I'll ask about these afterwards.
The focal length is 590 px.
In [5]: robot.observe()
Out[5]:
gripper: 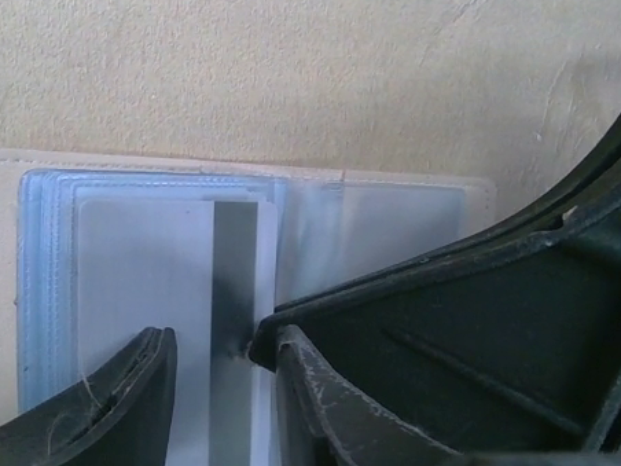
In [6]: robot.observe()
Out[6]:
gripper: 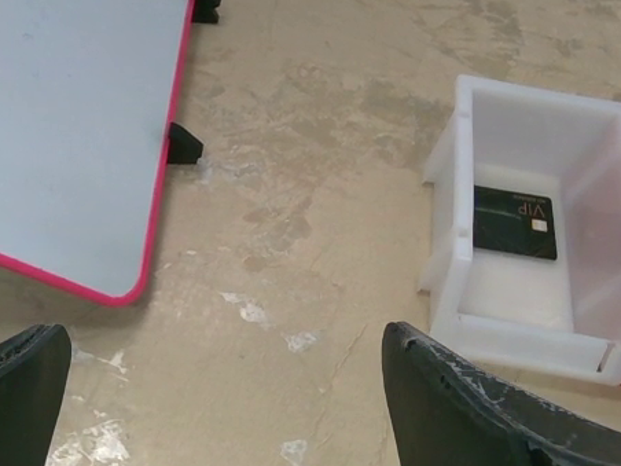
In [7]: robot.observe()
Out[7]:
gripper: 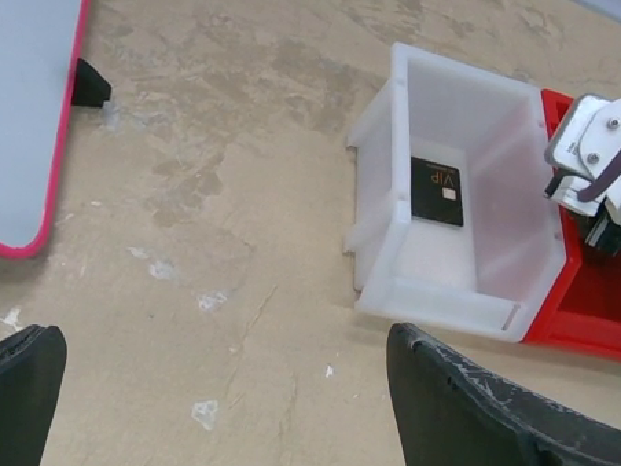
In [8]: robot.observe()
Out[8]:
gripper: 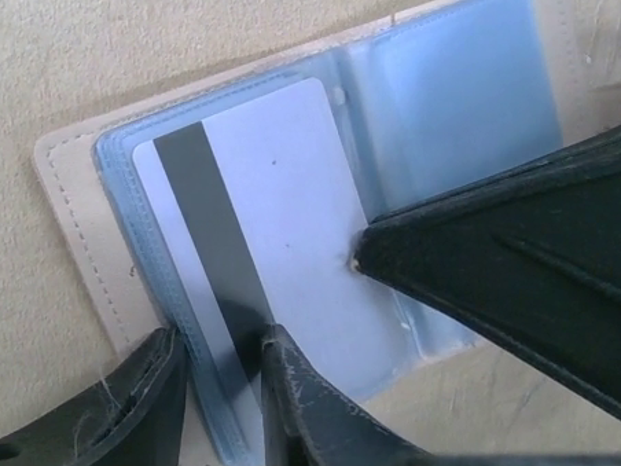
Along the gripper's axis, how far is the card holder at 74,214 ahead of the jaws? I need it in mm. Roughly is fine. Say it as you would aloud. eighteen millimetres
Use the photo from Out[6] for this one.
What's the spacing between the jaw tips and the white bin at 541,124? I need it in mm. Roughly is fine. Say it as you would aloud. three hundred fifty-three millimetres
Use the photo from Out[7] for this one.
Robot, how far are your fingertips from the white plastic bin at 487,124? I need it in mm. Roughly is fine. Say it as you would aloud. three hundred seventy-five millimetres
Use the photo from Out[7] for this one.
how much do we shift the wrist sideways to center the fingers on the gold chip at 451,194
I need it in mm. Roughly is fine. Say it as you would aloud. one hundred sixty-two millimetres right
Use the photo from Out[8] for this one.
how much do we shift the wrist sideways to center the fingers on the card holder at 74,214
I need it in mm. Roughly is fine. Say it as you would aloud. thirty-five millimetres left
